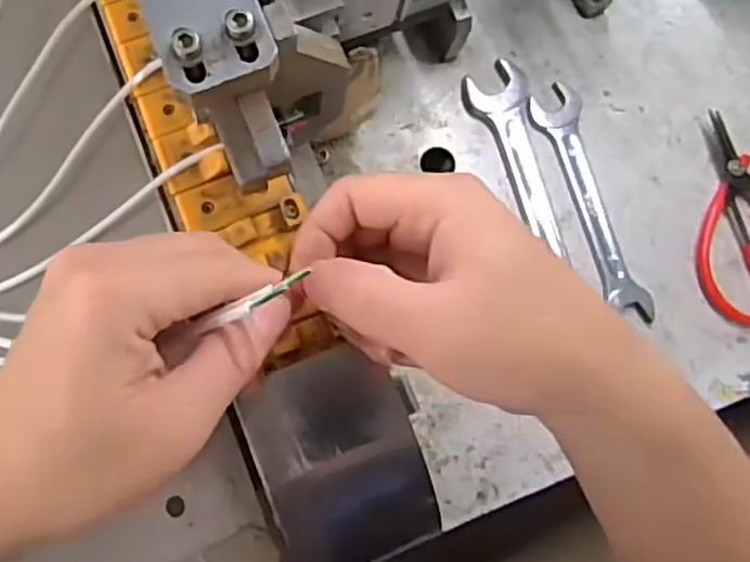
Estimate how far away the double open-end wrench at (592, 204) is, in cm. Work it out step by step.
Edges: (556, 82), (645, 324)
True size across the line of sight ~ 16.2 cm
Apparent size = sqrt((645 - 556)**2 + (324 - 82)**2) = 258 px
Focal length ~ 720 px
Distance = focal length * true size / apparent size = 720 * 16.2 / 258 = 45.2 cm
